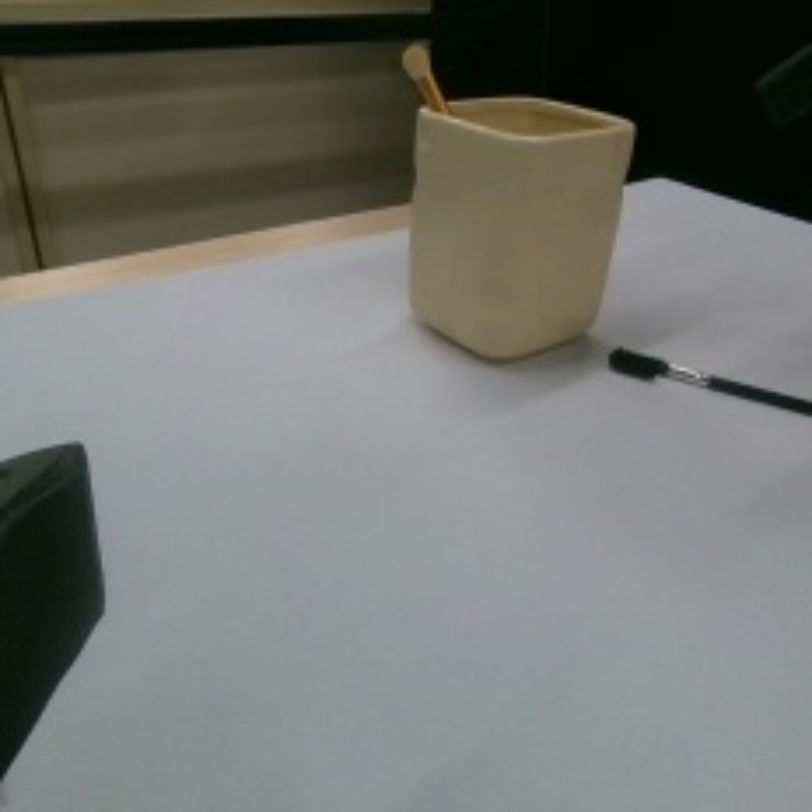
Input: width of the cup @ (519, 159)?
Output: 9.7cm
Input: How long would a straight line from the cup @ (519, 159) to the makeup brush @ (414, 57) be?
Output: 8.1cm
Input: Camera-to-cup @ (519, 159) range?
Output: 31.9cm
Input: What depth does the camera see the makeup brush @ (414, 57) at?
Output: 35.3cm
